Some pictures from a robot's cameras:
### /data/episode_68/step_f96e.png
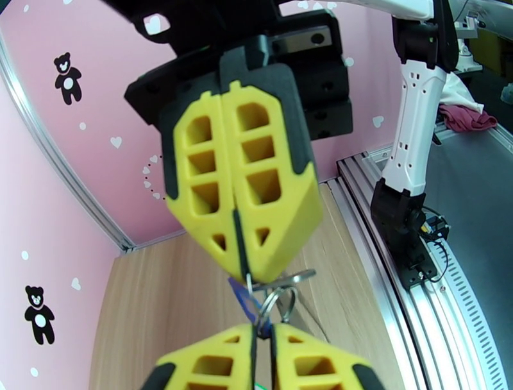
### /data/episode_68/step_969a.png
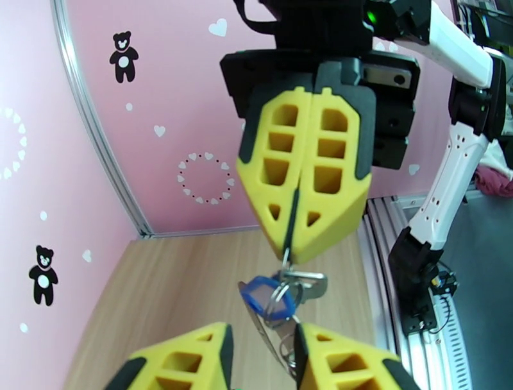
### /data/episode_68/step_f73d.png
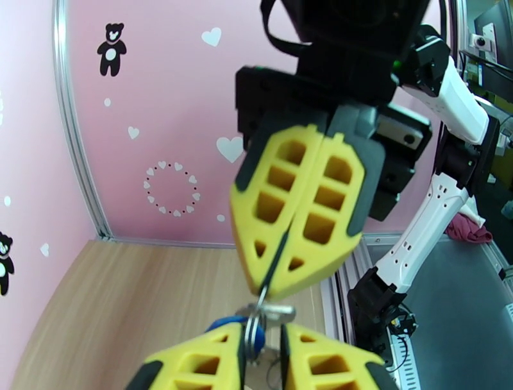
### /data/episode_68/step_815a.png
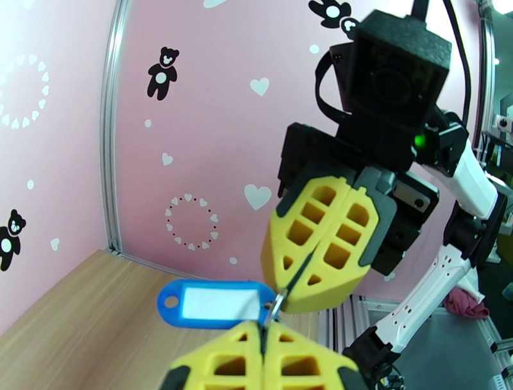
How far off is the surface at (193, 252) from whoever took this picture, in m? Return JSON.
{"result_m": 0.778}

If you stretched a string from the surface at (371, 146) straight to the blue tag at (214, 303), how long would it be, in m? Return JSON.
{"result_m": 0.123}

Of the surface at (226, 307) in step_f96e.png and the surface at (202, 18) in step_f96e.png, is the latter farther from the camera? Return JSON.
{"result": false}

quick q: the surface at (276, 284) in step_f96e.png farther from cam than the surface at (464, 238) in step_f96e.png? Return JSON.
{"result": false}

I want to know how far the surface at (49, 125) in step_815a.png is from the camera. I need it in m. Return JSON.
{"result_m": 0.481}

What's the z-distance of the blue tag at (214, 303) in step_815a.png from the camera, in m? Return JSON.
{"result_m": 0.098}

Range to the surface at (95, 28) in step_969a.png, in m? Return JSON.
{"result_m": 0.508}

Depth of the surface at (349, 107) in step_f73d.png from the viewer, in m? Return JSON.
{"result_m": 0.111}

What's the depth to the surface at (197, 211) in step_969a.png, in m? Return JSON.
{"result_m": 0.826}

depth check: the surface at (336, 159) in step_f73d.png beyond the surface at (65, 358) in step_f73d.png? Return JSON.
{"result": false}

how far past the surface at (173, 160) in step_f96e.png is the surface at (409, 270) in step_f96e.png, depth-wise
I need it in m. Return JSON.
{"result_m": 0.315}

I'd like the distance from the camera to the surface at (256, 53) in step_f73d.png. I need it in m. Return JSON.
{"result_m": 0.521}

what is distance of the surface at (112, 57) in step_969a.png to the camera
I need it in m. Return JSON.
{"result_m": 0.564}

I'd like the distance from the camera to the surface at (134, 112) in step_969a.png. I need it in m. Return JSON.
{"result_m": 0.658}

